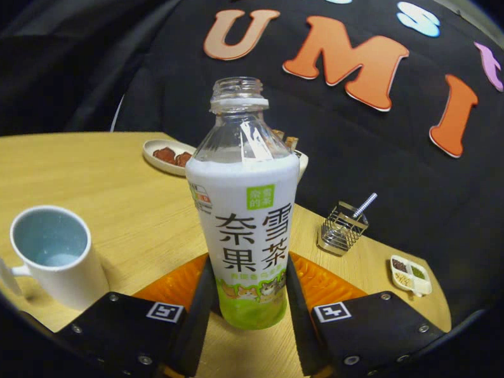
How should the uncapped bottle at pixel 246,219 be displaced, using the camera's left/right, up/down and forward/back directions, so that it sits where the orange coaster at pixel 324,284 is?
right by 43 millimetres, down by 49 millimetres, forward by 7 millimetres
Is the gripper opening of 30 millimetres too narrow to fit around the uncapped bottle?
yes
